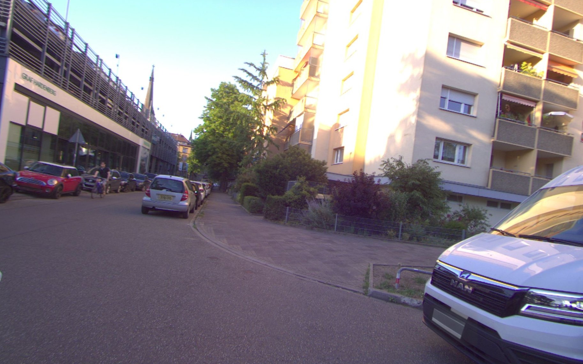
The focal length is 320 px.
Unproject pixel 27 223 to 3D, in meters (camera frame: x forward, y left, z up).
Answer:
(7.76, 6.41, -0.97)

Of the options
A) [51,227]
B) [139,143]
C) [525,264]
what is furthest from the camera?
[139,143]

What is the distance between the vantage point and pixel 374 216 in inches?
488

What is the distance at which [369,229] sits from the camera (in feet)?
44.3

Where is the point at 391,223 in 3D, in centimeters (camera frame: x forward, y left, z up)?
(1325, -424, -171)

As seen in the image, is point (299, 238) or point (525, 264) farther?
point (299, 238)

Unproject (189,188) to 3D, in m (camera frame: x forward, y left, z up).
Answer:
(13.23, 4.23, -0.28)

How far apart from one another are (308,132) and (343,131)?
444 centimetres

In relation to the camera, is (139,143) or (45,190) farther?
(139,143)

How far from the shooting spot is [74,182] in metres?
15.5

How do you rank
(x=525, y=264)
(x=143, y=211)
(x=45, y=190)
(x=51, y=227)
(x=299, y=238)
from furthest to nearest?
(x=45, y=190) → (x=143, y=211) → (x=299, y=238) → (x=51, y=227) → (x=525, y=264)

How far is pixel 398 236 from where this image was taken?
1383cm

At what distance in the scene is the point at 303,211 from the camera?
14487 mm

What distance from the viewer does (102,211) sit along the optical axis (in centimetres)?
1151

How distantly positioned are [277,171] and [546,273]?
15425mm

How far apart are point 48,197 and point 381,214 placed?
47.9 ft

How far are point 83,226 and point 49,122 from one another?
15.2m

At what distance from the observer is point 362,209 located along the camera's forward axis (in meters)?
12.4

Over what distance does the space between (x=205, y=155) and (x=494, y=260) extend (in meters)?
48.5

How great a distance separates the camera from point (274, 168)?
17.8 meters

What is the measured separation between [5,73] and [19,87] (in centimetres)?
74

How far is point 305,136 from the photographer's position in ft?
92.4

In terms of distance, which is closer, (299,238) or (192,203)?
(299,238)
